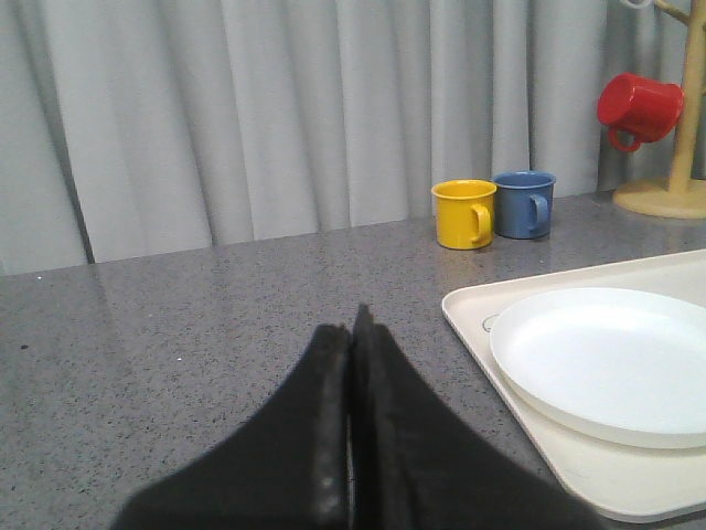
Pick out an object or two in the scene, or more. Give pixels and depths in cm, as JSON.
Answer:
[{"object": "tray", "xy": [585, 476], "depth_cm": 31.7}]

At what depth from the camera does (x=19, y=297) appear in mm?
646

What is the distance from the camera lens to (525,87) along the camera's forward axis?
76.5 centimetres

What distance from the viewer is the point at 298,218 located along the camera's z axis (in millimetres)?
765

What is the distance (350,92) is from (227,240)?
267 millimetres

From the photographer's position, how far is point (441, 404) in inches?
3.34

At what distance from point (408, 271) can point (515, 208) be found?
0.16 meters

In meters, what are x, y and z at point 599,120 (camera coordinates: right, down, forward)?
(0.328, -0.160, 0.728)

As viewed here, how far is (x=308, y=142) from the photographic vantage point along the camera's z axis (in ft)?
2.42

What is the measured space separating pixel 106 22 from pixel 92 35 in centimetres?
2.3

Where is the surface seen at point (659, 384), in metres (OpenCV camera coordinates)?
(0.216, 0.102, 0.386)

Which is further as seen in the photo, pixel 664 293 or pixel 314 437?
pixel 664 293

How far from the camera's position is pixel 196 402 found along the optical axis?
0.42 m

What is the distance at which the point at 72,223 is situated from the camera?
70.9cm

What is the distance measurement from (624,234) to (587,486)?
43.1 cm

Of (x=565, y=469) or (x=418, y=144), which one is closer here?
(x=565, y=469)

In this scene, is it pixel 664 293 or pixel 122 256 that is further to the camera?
pixel 122 256

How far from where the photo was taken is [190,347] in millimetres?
502
